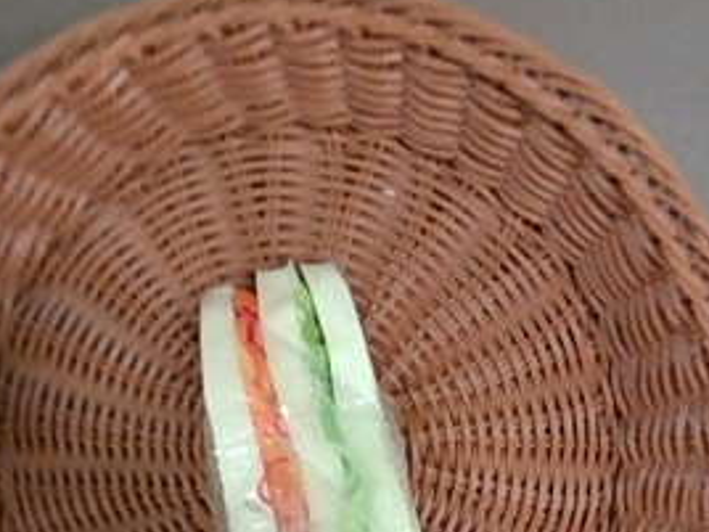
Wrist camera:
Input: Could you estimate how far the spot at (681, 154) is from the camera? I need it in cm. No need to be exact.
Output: 36cm.
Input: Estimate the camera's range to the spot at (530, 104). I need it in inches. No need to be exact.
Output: 12in.
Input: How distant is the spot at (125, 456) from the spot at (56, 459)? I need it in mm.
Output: 24mm.
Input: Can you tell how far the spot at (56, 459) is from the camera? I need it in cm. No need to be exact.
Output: 35cm.
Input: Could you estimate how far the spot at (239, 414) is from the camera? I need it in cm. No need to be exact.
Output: 29cm.
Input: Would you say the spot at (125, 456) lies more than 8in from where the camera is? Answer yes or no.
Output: Yes.
